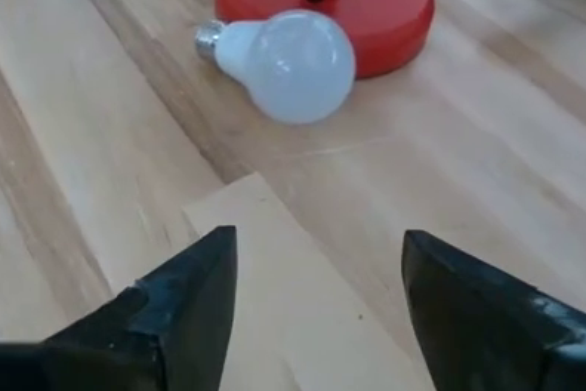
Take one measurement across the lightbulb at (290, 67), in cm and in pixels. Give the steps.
Actual size ≈ 6.7 cm
Edge pixels: (230, 76), (353, 59)
Size in the image = √((353 - 230)² + (76 - 59)²) = 124 px
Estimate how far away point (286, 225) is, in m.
0.23
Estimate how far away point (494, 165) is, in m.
0.26
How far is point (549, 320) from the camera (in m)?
0.06
